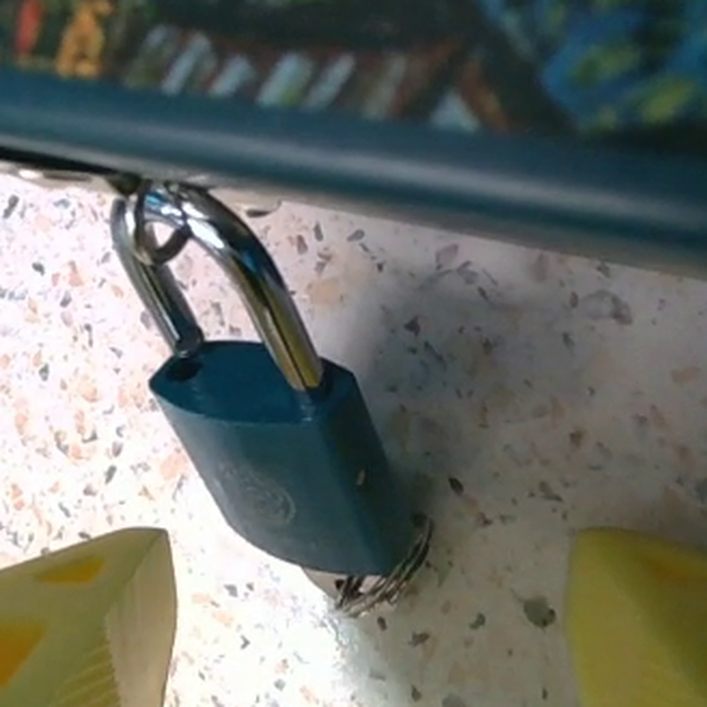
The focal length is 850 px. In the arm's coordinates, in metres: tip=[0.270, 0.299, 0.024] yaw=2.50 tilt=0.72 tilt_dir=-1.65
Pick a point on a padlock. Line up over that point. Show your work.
Padlock: pixel (279, 453)
Spot straight below the gripper: (372, 568)
Error right in the image: about -0.004 m
Error up in the image: about 0.013 m
Image right, in the arm's axes = (cos(yaw), sin(yaw)) = (cos(2.50), sin(2.50)) = (-0.801, 0.598)
Image up, in the arm's axes = (-sin(yaw), cos(yaw)) = (-0.598, -0.801)
Move = error right * image right + error up * image up = -0.004 * (-0.801, 0.598) + 0.013 * (-0.598, -0.801) = (-0.005, -0.013) m
Goal = tip + move = (0.270, 0.299) + (-0.005, -0.013) = (0.265, 0.286) m
Distance to move = sqrt((-0.005)^2 + (-0.013)^2) = 0.014 m
Lined up before moving (within 0.02 m)? 0.014 < 0.02, so yes
